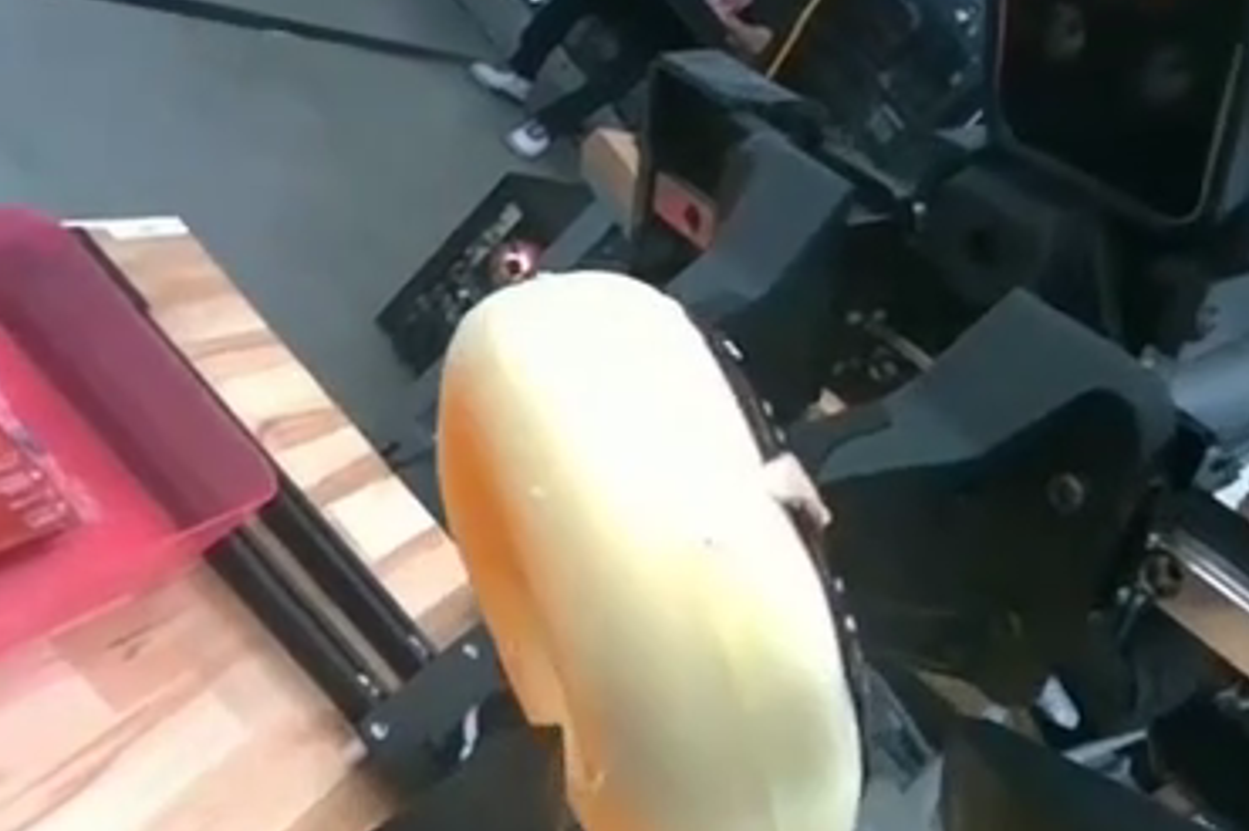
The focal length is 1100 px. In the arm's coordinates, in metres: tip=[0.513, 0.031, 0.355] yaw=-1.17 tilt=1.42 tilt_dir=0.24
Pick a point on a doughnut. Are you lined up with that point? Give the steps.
Doughnut: pixel (656, 602)
Where the gripper would land, going straight down: (769, 769)
Error right in the image ≈ -0.018 m
Error up in the image ≈ 0.008 m
Image right, in the arm's axes = (cos(yaw), sin(yaw)) = (cos(-1.17), sin(-1.17)) = (0.390, -0.921)
Image up, in the arm's axes = (-sin(yaw), cos(yaw)) = (0.921, 0.390)
Move = error right · image right + error up · image up = -0.018 · (0.390, -0.921) + 0.008 · (0.921, 0.390) = (0.000, 0.020) m
Target = tip + move = (0.513, 0.031) + (0.000, 0.020) = (0.513, 0.051) m
Length of the move = √(0.000² + 0.020²) = 0.02000 m
Lined up (within 0.02 m)? 0.02000 ≥ 0.02, so no
